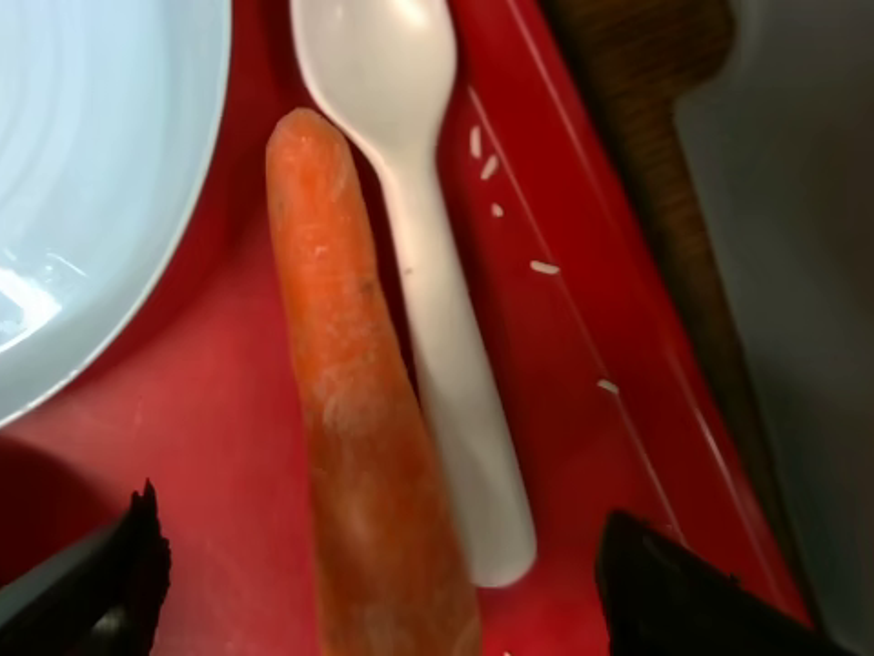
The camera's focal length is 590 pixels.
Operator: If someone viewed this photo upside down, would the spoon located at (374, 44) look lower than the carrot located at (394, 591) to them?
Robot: Yes
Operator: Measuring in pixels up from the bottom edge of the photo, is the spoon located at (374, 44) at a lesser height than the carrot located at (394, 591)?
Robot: No
